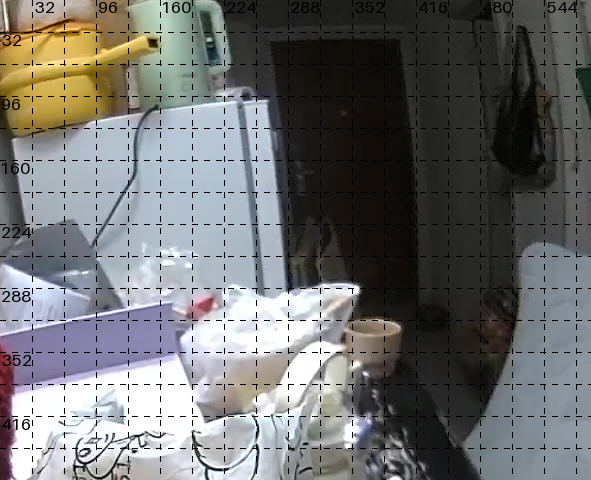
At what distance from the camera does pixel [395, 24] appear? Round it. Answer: 378cm.
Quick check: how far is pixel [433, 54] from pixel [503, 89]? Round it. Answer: 133cm.
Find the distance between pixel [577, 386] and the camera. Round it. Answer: 73cm.
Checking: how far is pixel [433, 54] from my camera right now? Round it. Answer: 345cm.
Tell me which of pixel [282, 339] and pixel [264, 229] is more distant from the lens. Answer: Pixel [264, 229].
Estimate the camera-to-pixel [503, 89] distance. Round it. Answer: 225cm.
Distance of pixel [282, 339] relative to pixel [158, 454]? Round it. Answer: 41cm.
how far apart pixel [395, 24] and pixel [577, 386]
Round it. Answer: 354cm.
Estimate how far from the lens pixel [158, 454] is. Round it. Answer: 9cm.
